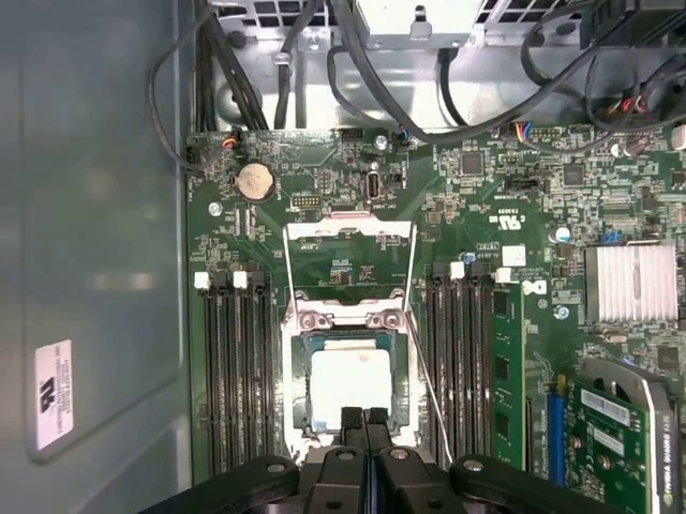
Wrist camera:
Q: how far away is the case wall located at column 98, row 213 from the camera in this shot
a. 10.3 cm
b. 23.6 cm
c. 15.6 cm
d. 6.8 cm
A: c
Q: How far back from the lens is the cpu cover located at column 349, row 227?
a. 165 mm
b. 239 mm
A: b
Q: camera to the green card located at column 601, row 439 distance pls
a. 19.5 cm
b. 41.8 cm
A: a
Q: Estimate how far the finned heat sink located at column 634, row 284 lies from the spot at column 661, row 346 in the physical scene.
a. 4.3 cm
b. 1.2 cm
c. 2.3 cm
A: a
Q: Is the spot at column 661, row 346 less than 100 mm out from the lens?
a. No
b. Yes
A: a
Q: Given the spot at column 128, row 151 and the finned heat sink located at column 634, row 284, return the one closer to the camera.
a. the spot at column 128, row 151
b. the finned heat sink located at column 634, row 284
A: a
